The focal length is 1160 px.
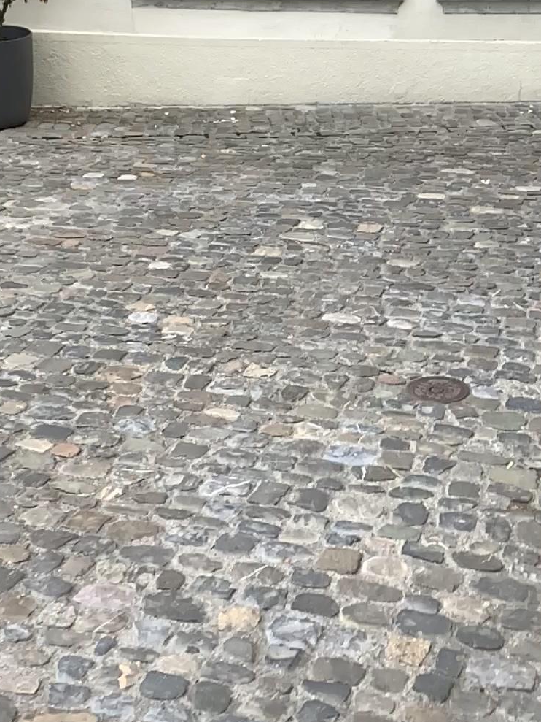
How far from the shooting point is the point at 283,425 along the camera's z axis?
10.8 ft

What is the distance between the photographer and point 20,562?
271 cm

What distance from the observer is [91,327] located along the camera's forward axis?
3976 millimetres

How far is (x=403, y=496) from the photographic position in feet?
9.60

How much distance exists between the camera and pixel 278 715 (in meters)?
2.21

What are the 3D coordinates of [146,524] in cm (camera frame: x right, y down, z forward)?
(-30, 39, 284)

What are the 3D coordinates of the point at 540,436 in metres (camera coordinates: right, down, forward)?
(0.74, 0.21, 3.20)

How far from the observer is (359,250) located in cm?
463

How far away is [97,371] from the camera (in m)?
3.65

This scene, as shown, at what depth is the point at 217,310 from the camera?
4079 mm

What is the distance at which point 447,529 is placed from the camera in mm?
2777
